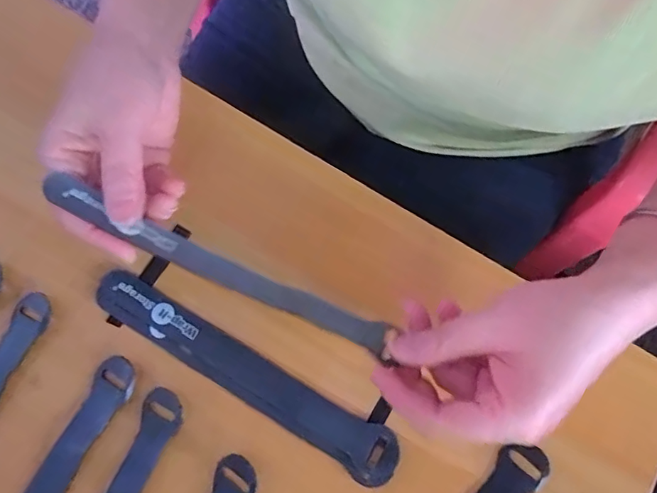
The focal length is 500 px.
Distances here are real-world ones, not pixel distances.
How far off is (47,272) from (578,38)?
310 mm

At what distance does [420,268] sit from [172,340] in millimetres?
165

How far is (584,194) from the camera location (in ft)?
1.42

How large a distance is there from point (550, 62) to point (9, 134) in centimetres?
51.0

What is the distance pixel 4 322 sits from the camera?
299 mm

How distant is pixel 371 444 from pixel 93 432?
0.16 m

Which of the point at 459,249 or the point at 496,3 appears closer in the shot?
the point at 496,3

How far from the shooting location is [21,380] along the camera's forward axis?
29.1 cm

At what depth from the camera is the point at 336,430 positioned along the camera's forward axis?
0.29 meters

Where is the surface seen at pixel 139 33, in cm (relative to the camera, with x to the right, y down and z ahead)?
(-10.1, -11.3, 26.9)

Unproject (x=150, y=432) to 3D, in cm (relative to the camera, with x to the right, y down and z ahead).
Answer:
(-10.0, 10.5, 28.5)

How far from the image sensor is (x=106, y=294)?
0.30m

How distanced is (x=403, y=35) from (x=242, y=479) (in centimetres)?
24.6

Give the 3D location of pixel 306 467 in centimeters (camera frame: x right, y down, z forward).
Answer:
(-1.3, 12.6, 28.8)

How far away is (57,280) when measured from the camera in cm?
31.0

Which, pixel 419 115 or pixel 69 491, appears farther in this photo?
pixel 419 115

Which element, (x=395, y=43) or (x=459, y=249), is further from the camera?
(x=459, y=249)

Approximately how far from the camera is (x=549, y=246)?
1.515 ft

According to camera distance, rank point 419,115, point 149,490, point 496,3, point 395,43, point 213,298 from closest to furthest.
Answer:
point 496,3 < point 395,43 < point 149,490 < point 213,298 < point 419,115

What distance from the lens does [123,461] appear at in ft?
0.93

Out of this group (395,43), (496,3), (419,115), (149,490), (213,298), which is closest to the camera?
(496,3)

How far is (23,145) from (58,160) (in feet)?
1.10

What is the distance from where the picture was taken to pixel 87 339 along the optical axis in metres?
0.30
